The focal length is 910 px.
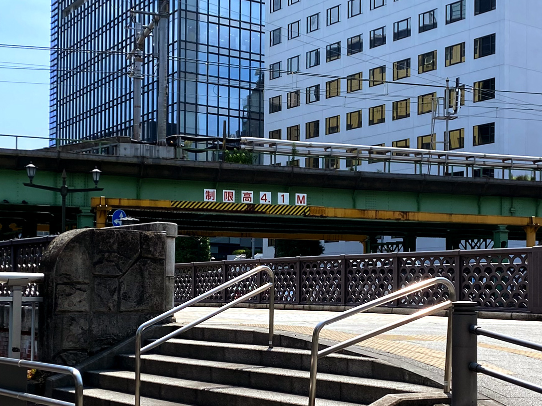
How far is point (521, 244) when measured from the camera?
192ft

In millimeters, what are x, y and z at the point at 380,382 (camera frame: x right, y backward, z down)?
(1003, -8147, 1639)

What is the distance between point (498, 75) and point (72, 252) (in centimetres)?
5782

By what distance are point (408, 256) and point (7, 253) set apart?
7.96 metres

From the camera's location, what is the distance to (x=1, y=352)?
13.4 m

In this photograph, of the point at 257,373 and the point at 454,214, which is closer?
the point at 257,373

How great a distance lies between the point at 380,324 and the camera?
559 inches

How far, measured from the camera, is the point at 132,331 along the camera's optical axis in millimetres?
11993

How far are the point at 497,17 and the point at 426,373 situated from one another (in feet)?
205

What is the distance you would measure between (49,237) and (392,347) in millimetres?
5333

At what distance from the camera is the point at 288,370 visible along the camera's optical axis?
942cm

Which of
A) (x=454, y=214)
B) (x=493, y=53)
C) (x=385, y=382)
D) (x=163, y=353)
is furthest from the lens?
(x=493, y=53)

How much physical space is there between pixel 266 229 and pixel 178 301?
3038cm

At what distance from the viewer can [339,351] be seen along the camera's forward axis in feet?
29.6

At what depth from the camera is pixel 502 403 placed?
7.24m

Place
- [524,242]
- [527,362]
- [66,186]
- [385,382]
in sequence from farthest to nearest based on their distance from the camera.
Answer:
[524,242]
[66,186]
[527,362]
[385,382]

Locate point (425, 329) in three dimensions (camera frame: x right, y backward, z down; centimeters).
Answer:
(242, -1403, 199)

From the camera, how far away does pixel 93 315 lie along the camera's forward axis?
1172 centimetres

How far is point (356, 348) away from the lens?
9.28 meters

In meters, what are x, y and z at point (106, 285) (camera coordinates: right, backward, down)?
(-2.14, -11.85, 1.09)

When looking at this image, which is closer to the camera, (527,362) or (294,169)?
(527,362)

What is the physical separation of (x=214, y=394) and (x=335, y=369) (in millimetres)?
1337

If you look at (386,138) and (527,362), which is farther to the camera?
(386,138)
